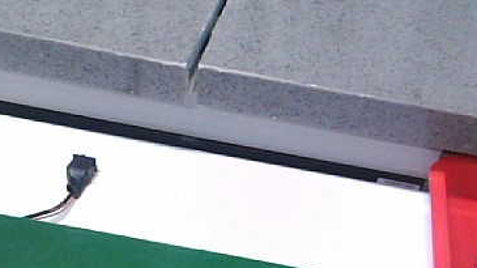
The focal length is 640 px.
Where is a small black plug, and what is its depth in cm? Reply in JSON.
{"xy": [82, 166], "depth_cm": 54.7}
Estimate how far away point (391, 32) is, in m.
0.596
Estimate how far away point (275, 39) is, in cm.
56.6
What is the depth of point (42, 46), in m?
0.534
